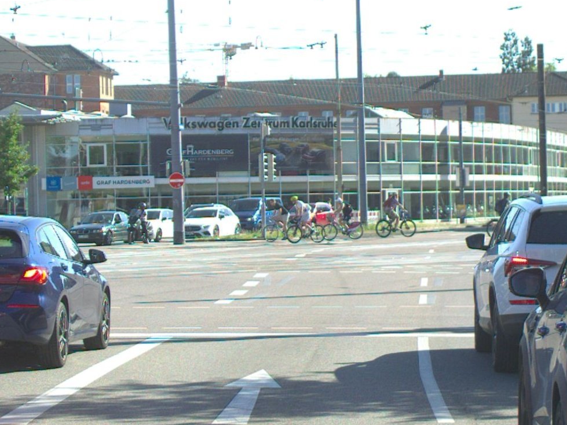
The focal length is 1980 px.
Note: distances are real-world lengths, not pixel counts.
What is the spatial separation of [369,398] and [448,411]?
4.14 ft

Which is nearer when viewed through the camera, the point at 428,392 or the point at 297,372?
the point at 428,392

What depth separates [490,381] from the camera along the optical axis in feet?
57.8

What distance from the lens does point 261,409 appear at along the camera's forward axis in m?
15.0

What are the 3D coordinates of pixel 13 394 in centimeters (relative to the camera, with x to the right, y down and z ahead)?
(-220, 147, 1606)

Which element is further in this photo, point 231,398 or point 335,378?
point 335,378

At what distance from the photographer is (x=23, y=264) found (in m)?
18.2

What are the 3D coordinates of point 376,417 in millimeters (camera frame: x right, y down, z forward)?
(681, 1491, 14525)

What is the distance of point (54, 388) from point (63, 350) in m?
1.93

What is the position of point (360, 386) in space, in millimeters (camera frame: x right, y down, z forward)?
(659, 1484, 17025)

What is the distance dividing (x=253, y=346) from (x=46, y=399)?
6.64 meters

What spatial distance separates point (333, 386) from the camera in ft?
55.9

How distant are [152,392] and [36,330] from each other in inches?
86.3

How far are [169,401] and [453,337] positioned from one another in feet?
28.6

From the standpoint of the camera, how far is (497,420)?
1434cm

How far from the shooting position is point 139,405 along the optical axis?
15.2m

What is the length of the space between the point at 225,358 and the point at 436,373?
2.71m

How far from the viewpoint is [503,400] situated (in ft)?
51.9

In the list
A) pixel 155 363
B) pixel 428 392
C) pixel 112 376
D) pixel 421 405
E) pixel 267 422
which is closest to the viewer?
pixel 267 422

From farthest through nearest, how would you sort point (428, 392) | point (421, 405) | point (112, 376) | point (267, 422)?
point (112, 376), point (428, 392), point (421, 405), point (267, 422)

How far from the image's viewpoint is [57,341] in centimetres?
1823

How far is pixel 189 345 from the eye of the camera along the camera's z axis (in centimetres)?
2187

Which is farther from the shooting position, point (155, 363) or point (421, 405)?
point (155, 363)
